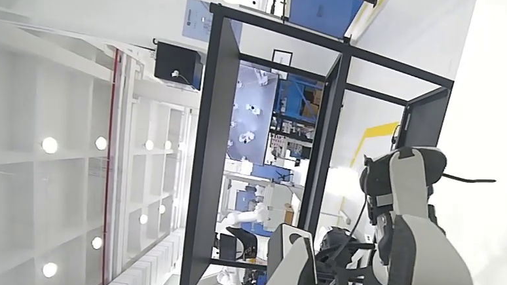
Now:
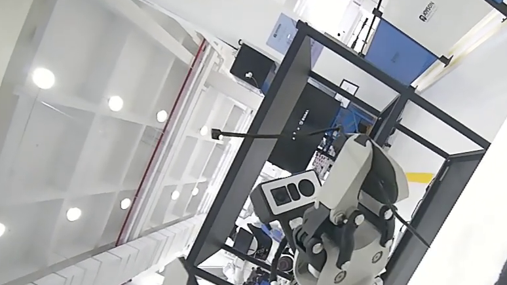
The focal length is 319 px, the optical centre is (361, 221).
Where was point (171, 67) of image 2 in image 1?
[93, 90]
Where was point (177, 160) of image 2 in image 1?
[134, 184]
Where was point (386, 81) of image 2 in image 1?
[319, 41]
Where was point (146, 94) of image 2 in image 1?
[77, 125]
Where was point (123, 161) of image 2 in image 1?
[79, 202]
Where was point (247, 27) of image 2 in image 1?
[156, 23]
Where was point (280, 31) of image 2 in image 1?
[192, 17]
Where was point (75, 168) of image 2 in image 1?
[32, 225]
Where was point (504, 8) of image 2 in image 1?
out of view
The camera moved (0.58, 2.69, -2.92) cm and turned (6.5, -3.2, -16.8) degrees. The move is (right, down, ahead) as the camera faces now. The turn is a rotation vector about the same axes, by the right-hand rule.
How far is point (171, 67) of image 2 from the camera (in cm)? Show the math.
Match in image 1: (93, 90)
Lens distortion: too large to triangulate
Estimated depth ≈ 442.3 cm
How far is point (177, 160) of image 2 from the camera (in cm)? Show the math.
Match in image 1: (134, 184)
Lens distortion: too large to triangulate
Estimated depth ≈ 523.7 cm
